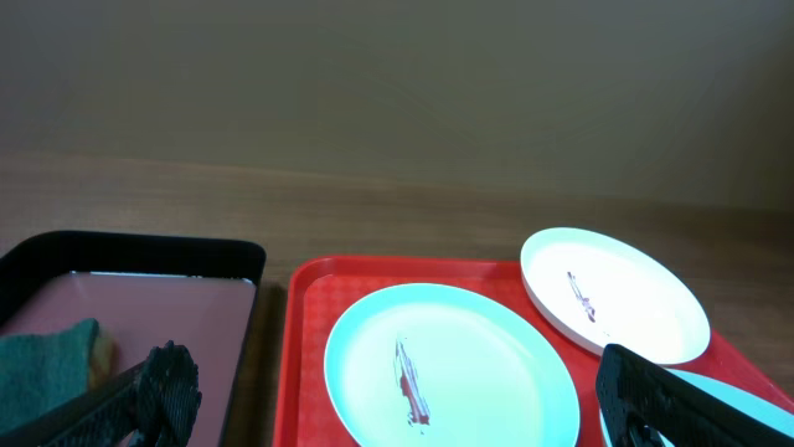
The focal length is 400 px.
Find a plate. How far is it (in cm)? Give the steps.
Pixel: (448, 376)
Opposite edges: (324, 365), (563, 365)
Size in the image = 563 - 324 = 239 px
Physical size: about 18.5 cm
Distance = focal length * physical size / size in the image = 400 * 18.5 / 239 = 31.0 cm
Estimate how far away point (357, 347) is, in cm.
31.9
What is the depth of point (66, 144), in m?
0.54
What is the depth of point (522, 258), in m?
0.42
